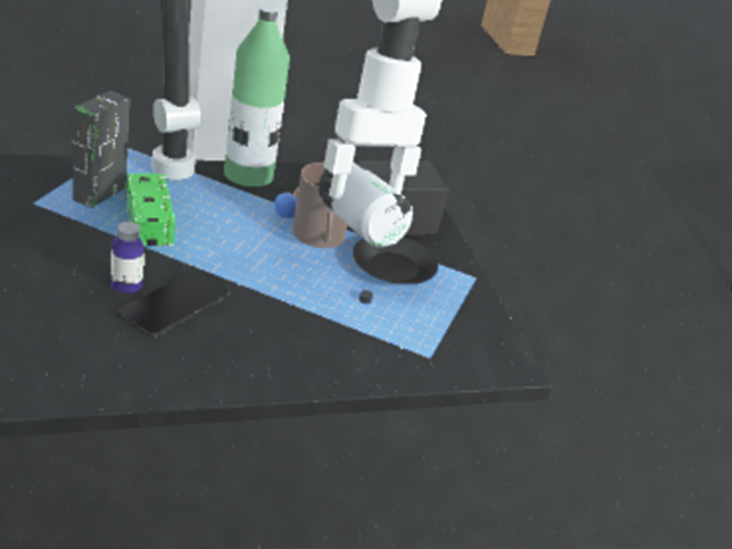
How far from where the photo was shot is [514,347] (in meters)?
1.50

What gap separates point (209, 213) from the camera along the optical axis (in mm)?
1655

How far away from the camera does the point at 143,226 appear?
4.998 feet

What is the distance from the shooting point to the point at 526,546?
2043mm

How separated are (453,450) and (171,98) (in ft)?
3.47

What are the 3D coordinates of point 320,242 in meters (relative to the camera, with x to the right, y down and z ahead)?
(-0.075, -0.052, 1.622)

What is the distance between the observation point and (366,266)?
1.59m

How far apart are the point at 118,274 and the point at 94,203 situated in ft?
0.74

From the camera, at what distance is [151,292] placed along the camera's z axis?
1.44 metres

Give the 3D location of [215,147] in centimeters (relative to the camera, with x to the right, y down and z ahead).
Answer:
(-44.4, -37.5, 292.3)

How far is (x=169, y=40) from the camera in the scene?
1609 millimetres

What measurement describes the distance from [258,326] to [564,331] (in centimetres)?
145.8

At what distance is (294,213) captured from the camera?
166.7 centimetres

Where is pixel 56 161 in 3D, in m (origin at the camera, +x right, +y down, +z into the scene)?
(-0.526, -0.192, 1.702)

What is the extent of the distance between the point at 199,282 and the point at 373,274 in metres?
0.28

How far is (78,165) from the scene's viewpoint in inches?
61.83
